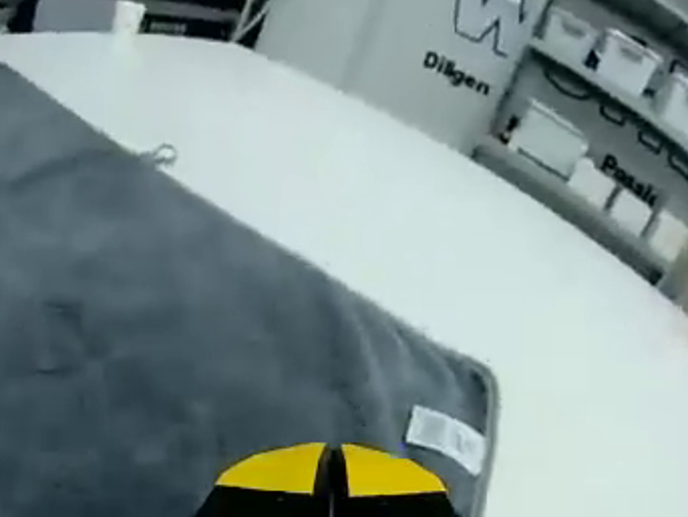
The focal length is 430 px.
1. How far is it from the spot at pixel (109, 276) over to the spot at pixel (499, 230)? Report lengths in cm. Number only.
54.0
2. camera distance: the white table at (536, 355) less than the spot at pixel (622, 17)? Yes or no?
Yes
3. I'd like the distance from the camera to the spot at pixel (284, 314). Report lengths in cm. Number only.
26.1
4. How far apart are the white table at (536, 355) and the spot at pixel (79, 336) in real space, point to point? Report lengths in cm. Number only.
35.7
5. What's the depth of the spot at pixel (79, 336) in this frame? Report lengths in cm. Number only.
17.9
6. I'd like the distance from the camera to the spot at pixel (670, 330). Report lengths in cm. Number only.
64.1
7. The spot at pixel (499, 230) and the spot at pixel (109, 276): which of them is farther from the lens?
spot at pixel (499, 230)
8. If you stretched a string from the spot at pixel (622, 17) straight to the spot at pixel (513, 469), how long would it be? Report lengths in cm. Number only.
278.7
